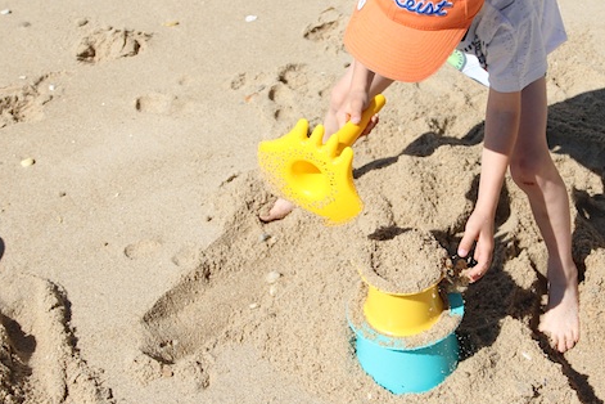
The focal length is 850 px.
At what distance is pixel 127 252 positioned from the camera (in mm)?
2921

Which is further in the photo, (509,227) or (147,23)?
(147,23)

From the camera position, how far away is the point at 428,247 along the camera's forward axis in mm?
2247

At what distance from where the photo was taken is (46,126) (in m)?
3.50

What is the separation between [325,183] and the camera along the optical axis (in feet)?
8.72

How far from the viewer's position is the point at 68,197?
125 inches

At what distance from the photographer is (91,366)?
8.42ft

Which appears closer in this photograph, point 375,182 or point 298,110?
point 375,182

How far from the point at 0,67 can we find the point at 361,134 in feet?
6.03

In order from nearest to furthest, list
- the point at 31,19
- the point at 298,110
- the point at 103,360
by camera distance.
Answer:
the point at 103,360 → the point at 298,110 → the point at 31,19

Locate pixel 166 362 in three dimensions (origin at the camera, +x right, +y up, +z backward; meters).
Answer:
(-0.41, -0.48, -2.60)

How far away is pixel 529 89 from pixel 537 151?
0.63 ft

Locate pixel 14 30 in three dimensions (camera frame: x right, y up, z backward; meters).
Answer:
(-1.33, 0.79, -4.07)

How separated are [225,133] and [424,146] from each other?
79cm

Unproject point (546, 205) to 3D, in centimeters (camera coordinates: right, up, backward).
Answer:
(76, -1, -260)

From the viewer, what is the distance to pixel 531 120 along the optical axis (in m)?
2.48

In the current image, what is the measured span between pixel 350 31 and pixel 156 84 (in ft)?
5.37

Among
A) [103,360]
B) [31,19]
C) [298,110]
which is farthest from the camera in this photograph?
[31,19]

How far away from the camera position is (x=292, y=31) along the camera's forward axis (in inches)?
156

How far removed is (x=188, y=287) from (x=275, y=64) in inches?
52.2

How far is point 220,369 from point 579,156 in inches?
64.4

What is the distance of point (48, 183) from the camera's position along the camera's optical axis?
127 inches

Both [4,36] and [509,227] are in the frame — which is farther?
[4,36]
